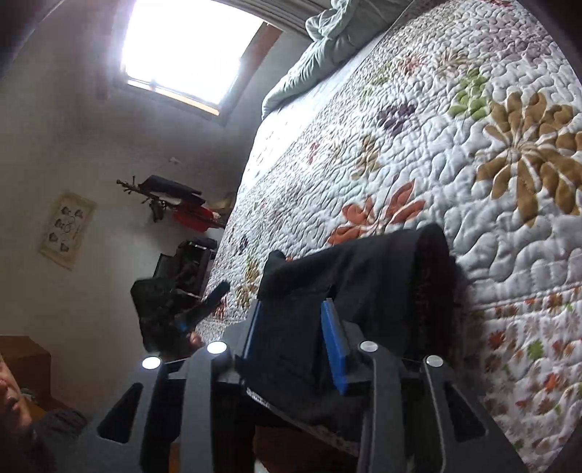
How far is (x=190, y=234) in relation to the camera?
2536mm

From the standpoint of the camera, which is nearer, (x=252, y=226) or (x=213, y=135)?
(x=252, y=226)

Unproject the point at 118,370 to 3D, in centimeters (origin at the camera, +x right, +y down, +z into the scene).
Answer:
(-205.1, 147.5, 174.6)

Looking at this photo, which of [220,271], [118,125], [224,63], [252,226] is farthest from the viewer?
[118,125]

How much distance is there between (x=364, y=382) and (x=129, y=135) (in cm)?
346.0

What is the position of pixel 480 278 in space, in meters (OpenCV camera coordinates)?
(0.150, 0.025, 0.127)

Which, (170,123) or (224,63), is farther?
(170,123)

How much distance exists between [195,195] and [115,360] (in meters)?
2.22

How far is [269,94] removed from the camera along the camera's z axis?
4.247 ft

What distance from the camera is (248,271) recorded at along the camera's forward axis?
58.4cm

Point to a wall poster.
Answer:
(65, 229)

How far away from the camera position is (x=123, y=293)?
2.00m

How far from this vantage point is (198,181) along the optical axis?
279.6cm

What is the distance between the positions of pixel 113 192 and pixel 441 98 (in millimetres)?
3085

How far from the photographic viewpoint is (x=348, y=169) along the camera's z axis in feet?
1.06

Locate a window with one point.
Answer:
(189, 54)

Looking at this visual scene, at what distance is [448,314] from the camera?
0.433ft

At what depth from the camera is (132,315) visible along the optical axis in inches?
79.19

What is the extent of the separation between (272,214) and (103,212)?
2644 mm

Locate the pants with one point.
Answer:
(363,276)
